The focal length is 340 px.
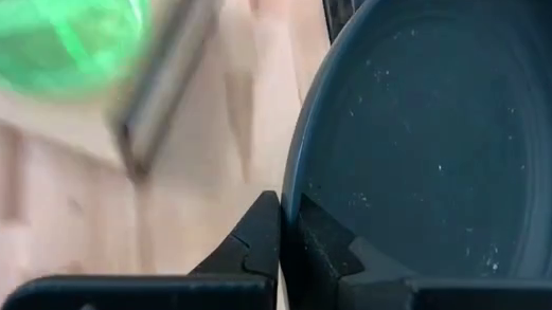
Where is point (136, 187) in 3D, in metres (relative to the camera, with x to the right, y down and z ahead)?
(-0.129, 0.030, 0.308)

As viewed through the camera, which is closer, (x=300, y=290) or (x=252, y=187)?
(x=300, y=290)

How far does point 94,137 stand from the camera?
264mm

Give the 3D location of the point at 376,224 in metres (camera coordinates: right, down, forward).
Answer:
(0.038, 0.027, 0.134)

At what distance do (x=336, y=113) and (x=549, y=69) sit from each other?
125mm

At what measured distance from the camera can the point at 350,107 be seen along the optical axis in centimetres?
12.3

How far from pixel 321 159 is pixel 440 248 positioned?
0.246 ft

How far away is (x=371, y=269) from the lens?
0.06 metres

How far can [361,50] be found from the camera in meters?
0.12

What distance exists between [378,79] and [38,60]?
0.868ft

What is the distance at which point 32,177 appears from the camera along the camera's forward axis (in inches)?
11.05

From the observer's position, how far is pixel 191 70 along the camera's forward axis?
337 mm

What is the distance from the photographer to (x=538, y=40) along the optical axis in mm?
165

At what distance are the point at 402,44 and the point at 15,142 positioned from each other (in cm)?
31.3

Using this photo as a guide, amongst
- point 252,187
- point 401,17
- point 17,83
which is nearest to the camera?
point 401,17

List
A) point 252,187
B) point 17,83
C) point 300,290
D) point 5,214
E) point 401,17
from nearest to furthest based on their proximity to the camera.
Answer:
point 300,290, point 401,17, point 17,83, point 5,214, point 252,187

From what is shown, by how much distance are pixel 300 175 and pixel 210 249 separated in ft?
0.83

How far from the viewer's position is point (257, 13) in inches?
15.88

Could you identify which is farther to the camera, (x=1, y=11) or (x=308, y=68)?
(x=308, y=68)

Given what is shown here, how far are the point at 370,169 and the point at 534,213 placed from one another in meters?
0.11

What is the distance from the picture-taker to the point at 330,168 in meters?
0.12

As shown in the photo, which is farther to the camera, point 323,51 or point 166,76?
point 323,51

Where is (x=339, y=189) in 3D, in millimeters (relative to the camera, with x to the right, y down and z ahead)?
(22, 12, 123)
